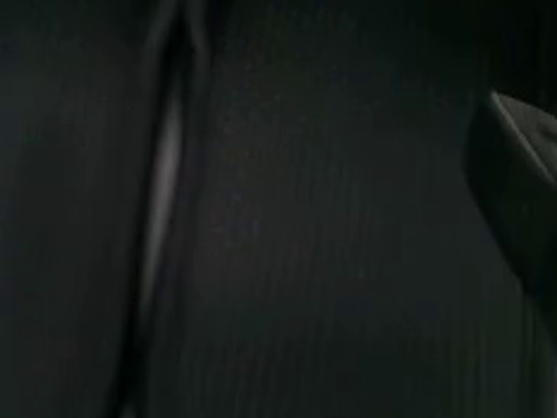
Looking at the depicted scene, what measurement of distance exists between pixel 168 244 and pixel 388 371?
52mm

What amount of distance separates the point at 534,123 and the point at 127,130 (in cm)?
9.1

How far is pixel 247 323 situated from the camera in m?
0.166

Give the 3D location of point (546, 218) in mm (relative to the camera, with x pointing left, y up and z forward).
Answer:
(-34, -1, 110)

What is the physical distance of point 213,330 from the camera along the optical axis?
0.164m

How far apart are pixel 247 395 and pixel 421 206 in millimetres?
56

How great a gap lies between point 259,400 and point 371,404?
2.2 centimetres

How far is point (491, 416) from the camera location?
0.545 ft

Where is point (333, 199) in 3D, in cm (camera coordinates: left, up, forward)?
(-1.1, 0.2, 17.9)

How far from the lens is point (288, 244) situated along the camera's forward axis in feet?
0.570

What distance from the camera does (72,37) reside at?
0.182 m

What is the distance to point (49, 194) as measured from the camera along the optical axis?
0.169m

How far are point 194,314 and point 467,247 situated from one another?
60 millimetres

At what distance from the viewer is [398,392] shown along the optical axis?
6.50 inches

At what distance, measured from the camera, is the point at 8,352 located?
0.512 ft

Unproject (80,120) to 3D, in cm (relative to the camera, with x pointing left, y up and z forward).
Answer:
(4.6, 2.0, 17.5)

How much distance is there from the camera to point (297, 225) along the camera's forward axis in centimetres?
17.5

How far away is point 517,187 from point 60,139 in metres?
0.101
